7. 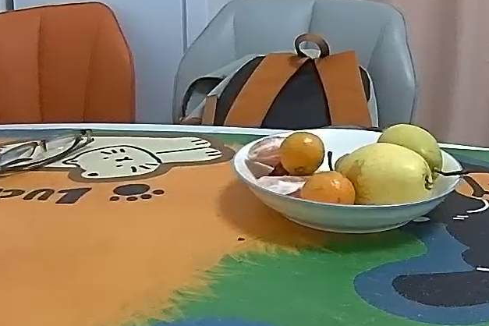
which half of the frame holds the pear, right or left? right
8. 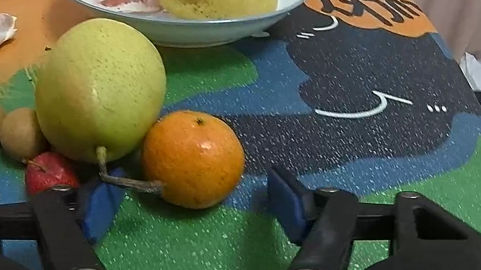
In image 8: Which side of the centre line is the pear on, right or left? left
